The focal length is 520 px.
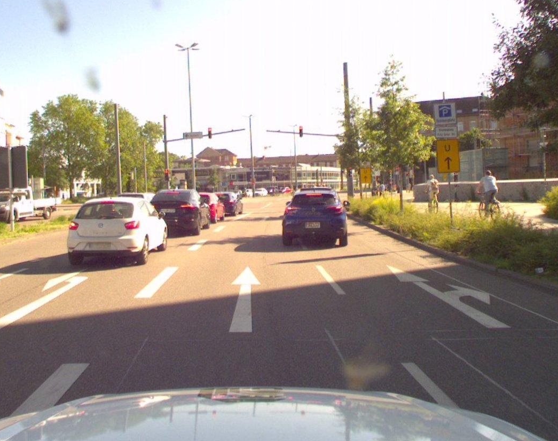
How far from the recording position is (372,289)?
8.17 m

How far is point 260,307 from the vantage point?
6.89 m

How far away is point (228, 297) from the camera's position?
24.6ft

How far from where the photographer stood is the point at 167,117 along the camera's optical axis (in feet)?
126

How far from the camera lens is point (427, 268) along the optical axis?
10.2 m

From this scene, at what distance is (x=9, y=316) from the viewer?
628cm

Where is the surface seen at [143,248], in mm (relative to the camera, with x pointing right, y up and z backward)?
(-2942, -594, -10934)

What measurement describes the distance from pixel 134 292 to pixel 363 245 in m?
7.81

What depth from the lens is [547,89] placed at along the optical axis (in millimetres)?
7671

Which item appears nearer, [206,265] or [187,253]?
[206,265]

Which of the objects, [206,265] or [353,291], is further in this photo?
[206,265]

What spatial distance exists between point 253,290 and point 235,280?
0.96 metres

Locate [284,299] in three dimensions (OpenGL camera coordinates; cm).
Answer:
(4, -109, -736)

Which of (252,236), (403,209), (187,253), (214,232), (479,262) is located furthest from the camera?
(403,209)

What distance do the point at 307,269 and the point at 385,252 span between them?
3420 millimetres

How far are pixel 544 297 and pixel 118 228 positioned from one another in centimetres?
763

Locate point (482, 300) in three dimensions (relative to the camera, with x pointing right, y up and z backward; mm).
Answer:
(2706, -1051, -7370)

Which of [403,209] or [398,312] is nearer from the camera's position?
[398,312]

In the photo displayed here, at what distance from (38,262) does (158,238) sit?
2760 millimetres

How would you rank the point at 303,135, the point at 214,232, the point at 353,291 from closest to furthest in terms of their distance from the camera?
the point at 353,291, the point at 214,232, the point at 303,135

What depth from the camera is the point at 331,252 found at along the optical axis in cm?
1289

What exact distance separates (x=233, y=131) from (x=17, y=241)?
2443cm

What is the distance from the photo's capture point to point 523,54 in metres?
8.24
